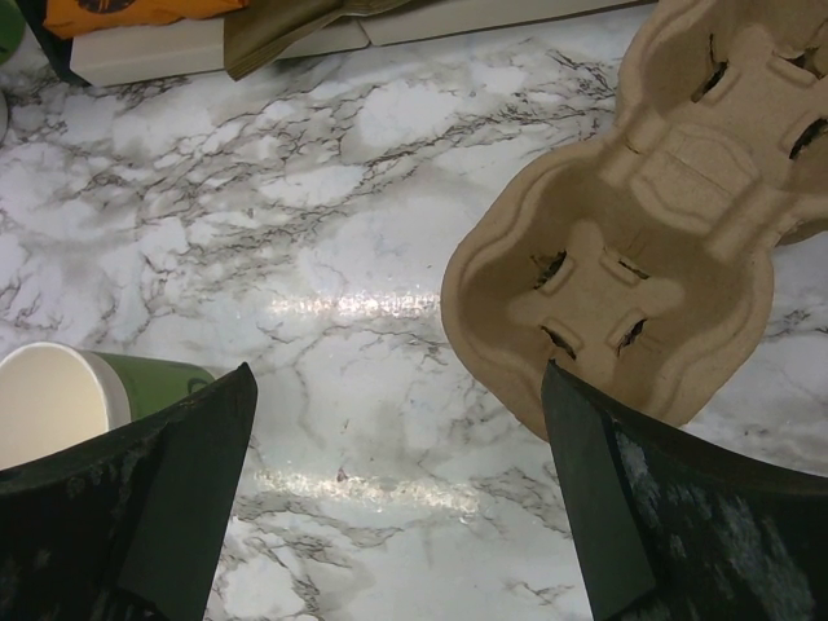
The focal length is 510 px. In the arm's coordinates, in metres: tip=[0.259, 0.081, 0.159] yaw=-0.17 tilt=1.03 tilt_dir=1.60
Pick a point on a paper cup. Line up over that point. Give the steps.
Paper cup: pixel (65, 395)
Going straight down, the gripper lands at: (488, 378)
Offset right in the image ≈ -0.212 m
Offset up in the image ≈ -0.007 m
Image right, in the arm's axes = (cos(yaw), sin(yaw)) = (cos(-0.17), sin(-0.17)) = (0.986, -0.169)
Image up, in the arm's axes = (-sin(yaw), cos(yaw)) = (0.169, 0.986)
Move = offset right * image right + offset up * image up = -0.212 * (0.986, -0.169) + (-0.007) * (0.169, 0.986) = (-0.210, 0.029) m
New position = tip + move = (0.259, 0.081) + (-0.210, 0.029) = (0.049, 0.110) m
Length of the move = sqrt((-0.210)^2 + 0.029^2) = 0.212 m
Lined up before moving (within 0.02 m)? 0.212 >= 0.02, so no
